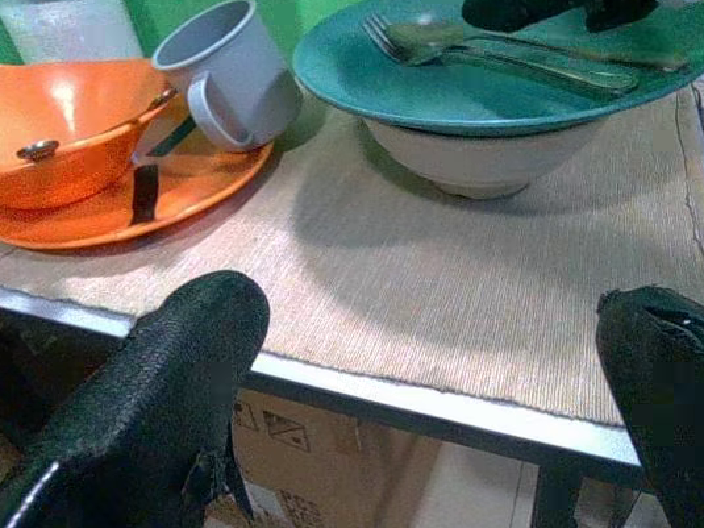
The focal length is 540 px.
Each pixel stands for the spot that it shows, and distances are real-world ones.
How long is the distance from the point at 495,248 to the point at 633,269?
0.066 metres

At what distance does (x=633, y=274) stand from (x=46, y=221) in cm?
33.4

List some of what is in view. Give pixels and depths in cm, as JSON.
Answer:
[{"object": "white bowl", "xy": [471, 165], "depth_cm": 24.7}]

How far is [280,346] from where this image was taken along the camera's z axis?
239mm

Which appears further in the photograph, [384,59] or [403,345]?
[384,59]

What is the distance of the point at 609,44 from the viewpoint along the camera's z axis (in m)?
0.281

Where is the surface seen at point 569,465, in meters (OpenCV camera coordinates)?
(0.078, 0.072, 0.186)

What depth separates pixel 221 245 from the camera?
30.3cm

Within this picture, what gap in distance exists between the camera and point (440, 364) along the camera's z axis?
0.719 ft

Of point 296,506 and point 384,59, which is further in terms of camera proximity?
point 296,506

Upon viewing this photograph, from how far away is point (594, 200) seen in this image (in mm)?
289

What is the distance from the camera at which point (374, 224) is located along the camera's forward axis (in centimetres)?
29.9

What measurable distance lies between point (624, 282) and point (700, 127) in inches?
6.91

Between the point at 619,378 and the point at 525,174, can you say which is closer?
the point at 619,378

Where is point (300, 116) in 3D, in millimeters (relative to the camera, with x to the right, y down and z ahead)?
(-39, -112, 408)

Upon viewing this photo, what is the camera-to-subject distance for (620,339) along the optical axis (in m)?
0.088

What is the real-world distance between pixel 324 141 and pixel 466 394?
0.227 metres

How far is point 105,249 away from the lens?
31.3cm
